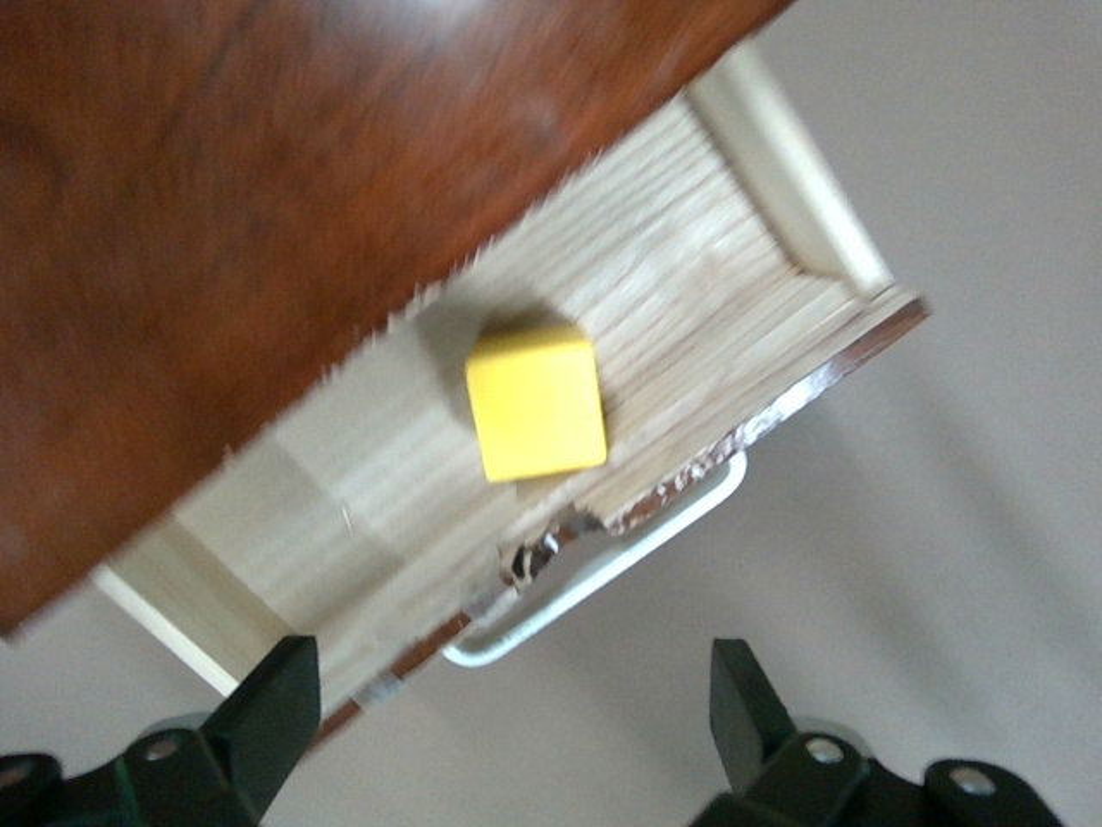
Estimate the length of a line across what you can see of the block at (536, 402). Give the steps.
Physical size: about 4.8 cm
Edges: (474, 411), (598, 394)
Size in the image = sqrt((598 - 474)^2 + (411 - 394)^2) = 125 px
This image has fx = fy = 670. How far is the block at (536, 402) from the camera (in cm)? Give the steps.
Depth = focal length * physical size / size in the image = 670 * 4.8 / 125 = 25.7 cm
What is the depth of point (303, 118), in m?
0.191
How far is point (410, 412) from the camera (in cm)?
31.1
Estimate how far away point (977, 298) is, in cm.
42.2
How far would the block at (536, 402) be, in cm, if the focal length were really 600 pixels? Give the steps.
Depth = focal length * physical size / size in the image = 600 * 4.8 / 125 = 23.0 cm
